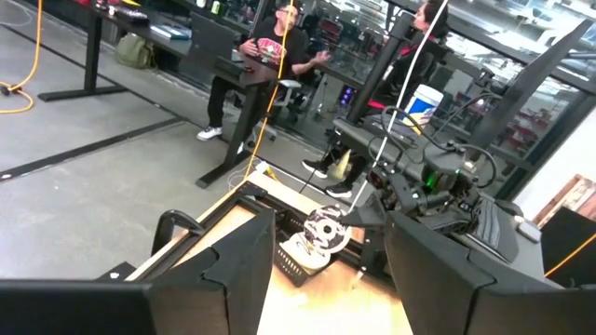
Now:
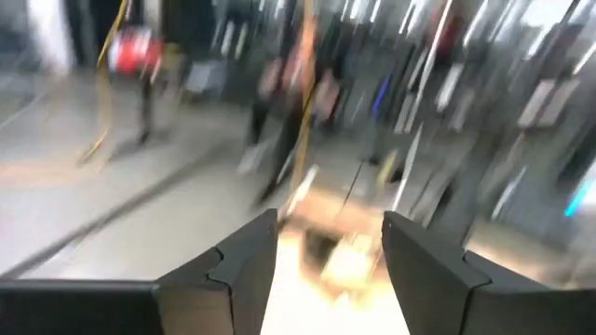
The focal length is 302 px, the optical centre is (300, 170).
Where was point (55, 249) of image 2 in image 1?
out of view
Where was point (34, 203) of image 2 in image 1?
out of view
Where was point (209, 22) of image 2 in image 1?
out of view
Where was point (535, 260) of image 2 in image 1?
hidden
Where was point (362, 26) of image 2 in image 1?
[345, 14]
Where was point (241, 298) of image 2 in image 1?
on the gripper
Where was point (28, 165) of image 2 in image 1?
out of view
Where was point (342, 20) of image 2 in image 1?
[326, 3]
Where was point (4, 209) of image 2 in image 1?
out of view
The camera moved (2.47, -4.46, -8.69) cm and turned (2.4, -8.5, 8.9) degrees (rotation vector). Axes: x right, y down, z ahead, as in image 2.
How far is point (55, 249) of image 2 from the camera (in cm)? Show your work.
In image 1: out of view, so can't triangulate
Depth ≈ 163.3 cm
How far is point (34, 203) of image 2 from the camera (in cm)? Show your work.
In image 1: out of view, so can't triangulate
Depth ≈ 192.8 cm
